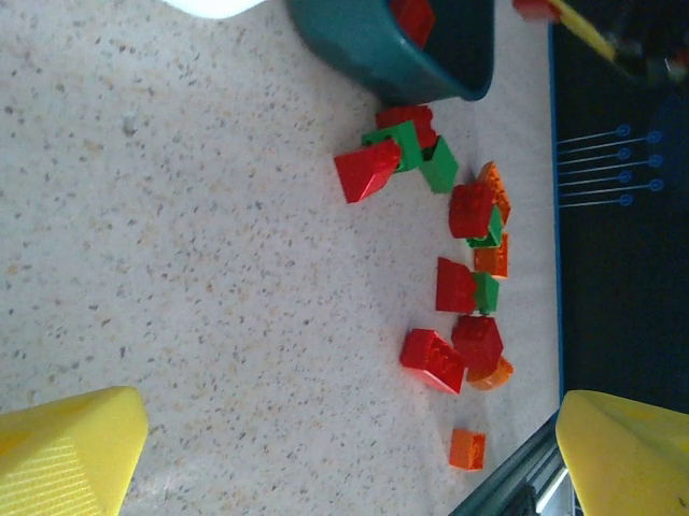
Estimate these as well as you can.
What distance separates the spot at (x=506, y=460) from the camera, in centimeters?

around 48.0 cm

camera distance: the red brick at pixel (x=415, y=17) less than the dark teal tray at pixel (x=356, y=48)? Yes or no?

no

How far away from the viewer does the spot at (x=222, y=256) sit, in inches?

around 8.2 in

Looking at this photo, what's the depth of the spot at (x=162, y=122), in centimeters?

around 18.6 cm

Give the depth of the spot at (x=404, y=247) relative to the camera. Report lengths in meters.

around 0.331 m

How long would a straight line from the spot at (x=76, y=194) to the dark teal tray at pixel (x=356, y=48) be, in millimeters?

around 164 mm

